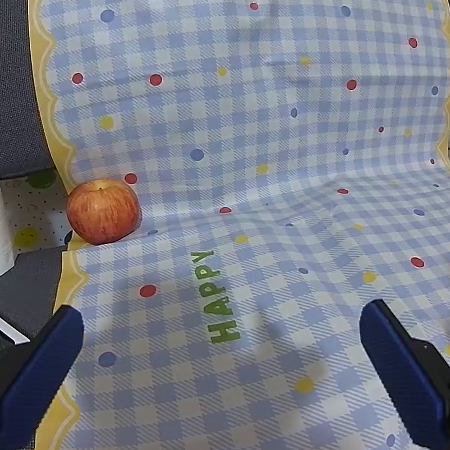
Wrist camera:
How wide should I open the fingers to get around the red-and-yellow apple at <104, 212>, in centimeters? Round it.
8 centimeters

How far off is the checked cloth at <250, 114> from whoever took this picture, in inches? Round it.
15 inches

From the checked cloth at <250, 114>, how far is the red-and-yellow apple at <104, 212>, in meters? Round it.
0.20 meters

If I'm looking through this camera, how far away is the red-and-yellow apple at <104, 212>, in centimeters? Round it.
35 centimeters

